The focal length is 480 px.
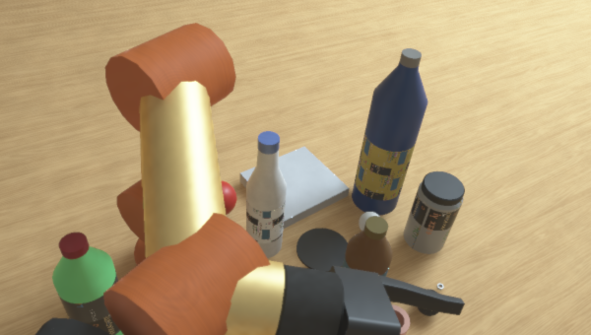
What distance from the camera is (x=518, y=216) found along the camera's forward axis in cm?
91.0

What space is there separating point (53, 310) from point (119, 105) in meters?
0.359

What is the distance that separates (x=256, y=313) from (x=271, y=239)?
38.5 centimetres

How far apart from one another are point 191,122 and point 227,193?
0.372 m

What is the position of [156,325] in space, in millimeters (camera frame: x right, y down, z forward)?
(-98, 111, 348)

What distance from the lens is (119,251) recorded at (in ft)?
2.595

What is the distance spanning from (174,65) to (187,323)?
25.4cm

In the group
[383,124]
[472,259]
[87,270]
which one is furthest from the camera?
[472,259]

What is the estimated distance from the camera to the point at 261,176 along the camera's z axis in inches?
27.28

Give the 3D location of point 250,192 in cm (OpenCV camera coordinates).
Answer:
(-6.5, 3.7, 71.2)

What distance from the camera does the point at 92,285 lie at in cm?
59.1

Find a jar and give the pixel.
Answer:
[433,212]

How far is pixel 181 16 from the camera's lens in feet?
4.613

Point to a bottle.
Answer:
(266, 196)

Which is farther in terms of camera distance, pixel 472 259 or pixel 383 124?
pixel 472 259

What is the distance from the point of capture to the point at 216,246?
39.0cm

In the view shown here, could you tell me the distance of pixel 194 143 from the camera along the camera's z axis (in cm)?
45.3

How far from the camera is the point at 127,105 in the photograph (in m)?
0.520

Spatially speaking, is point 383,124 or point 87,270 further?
point 383,124
